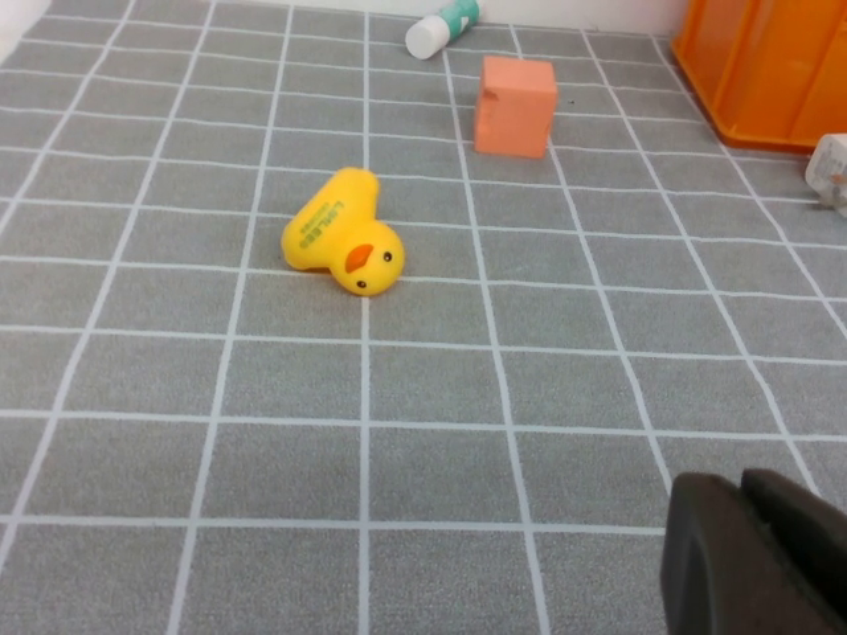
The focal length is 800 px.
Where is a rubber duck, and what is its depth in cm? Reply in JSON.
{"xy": [343, 236], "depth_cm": 32.5}
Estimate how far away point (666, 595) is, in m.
0.113
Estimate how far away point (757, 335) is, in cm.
34.4
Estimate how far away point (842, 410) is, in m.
0.312
